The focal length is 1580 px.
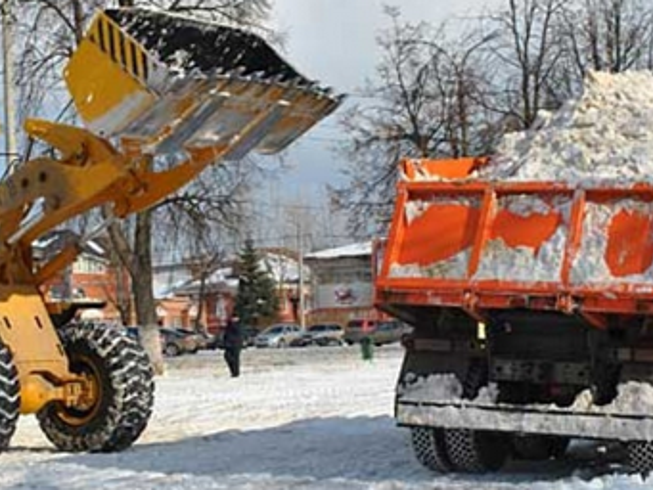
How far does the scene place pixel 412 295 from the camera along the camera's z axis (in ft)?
37.5

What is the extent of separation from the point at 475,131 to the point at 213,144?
72.7 feet

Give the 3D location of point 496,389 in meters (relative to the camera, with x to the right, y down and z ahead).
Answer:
(1.27, 1.08, 11.77)

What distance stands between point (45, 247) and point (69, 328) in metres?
0.84

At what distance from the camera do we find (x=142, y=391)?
14481 millimetres

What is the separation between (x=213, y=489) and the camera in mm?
11116

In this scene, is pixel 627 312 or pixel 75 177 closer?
pixel 627 312

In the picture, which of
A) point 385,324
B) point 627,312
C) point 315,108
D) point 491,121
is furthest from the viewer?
point 385,324

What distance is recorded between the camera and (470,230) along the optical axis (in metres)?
11.4

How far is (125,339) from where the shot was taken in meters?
14.6

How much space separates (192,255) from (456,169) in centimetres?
2017

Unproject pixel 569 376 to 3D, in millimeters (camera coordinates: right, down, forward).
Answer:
(1767, 953, 11464)

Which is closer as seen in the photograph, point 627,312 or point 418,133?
point 627,312

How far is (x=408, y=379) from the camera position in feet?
39.1

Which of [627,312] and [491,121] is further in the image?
[491,121]

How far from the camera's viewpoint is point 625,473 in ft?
37.8

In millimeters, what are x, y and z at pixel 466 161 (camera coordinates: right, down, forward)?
(1135, -676, 12807)

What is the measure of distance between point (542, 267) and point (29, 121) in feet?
16.7

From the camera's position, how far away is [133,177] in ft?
43.6

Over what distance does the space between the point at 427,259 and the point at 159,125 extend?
8.32 feet

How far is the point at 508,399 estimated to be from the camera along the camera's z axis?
11854 mm

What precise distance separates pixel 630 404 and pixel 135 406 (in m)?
5.19

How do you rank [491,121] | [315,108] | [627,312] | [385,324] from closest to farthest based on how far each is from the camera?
[627,312] → [315,108] → [491,121] → [385,324]
